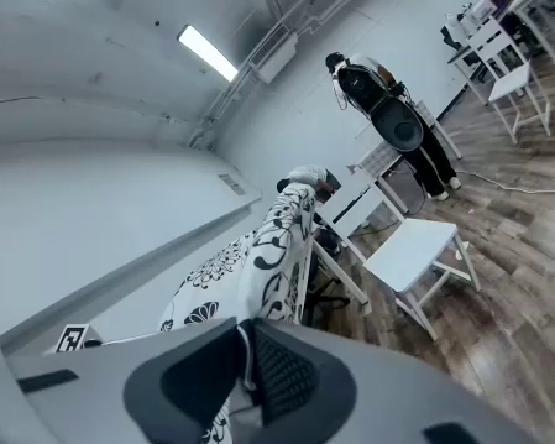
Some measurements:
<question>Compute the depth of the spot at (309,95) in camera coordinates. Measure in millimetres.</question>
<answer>2719</answer>
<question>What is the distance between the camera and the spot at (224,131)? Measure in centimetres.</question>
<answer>323</answer>
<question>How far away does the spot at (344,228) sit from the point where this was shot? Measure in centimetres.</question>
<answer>101</answer>
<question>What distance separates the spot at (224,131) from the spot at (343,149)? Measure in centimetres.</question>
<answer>212</answer>
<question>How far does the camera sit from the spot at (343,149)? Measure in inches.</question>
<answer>111</answer>
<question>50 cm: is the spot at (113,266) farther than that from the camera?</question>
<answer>Yep</answer>
